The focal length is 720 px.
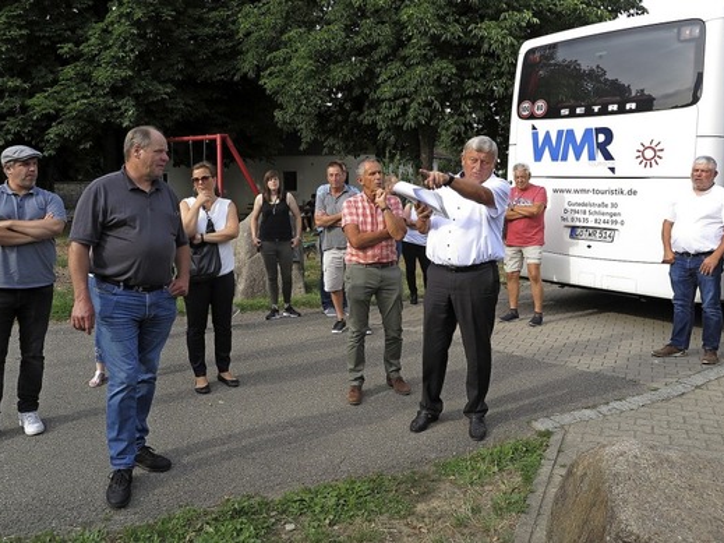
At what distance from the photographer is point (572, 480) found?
114 inches

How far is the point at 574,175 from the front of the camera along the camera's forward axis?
843 centimetres

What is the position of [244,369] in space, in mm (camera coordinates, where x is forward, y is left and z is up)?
(6357, 1032, -860)

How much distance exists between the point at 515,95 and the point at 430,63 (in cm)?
819

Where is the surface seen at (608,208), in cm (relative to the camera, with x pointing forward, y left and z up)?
(808, -277, 70)

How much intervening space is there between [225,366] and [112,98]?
15903 mm

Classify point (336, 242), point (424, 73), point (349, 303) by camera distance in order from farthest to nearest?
point (424, 73), point (336, 242), point (349, 303)

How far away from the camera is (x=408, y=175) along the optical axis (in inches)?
863

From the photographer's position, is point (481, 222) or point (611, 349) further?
point (611, 349)

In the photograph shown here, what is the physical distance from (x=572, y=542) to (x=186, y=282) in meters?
2.58

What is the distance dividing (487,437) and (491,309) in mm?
842

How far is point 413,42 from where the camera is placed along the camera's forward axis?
16.7 m

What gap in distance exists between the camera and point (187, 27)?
69.6ft

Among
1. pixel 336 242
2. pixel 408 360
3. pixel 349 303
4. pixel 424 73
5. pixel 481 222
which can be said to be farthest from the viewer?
pixel 424 73

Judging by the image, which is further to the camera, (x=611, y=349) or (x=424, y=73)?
(x=424, y=73)

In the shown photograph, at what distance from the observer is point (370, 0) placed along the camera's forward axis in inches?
670

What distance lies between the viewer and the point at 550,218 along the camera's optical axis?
8.72m

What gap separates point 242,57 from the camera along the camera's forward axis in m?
21.1

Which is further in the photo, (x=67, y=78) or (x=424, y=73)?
(x=67, y=78)

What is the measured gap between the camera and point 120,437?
3784 mm

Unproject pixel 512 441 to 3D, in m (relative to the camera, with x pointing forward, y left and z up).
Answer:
(4.46, -0.93, -1.05)

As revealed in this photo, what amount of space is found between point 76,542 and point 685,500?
256 centimetres

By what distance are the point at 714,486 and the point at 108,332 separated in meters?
2.89
